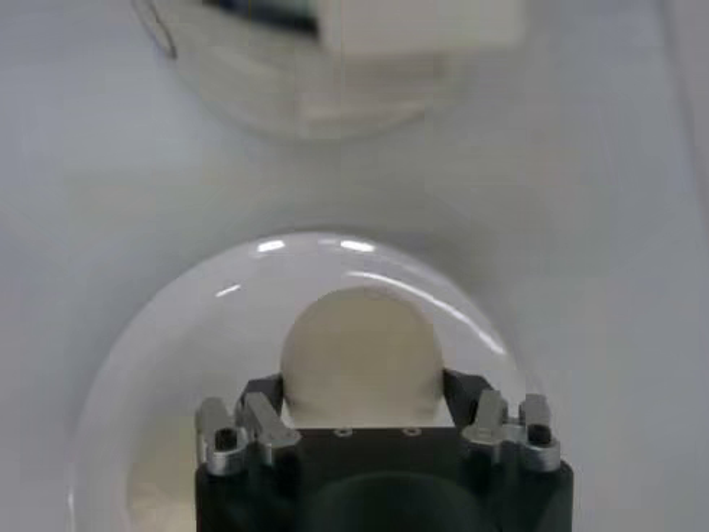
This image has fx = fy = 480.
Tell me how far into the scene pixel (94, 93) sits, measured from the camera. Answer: It's about 350 mm away.
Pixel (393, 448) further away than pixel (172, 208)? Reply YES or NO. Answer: NO
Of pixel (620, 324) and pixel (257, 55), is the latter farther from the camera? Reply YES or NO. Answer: NO
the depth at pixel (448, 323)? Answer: Somewhere near 343 mm.
